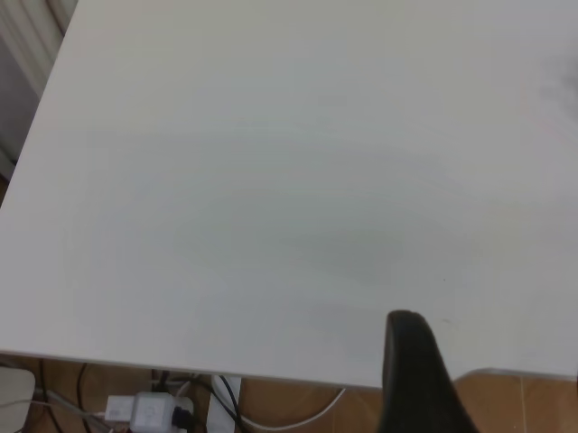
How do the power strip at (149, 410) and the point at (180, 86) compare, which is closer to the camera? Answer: point at (180, 86)
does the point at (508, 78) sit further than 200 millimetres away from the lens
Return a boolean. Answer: True
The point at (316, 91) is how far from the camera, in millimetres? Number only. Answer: 585
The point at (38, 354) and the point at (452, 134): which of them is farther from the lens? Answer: point at (452, 134)
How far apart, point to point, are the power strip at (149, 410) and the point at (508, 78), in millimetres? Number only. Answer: 903
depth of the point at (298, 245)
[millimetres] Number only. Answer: 511
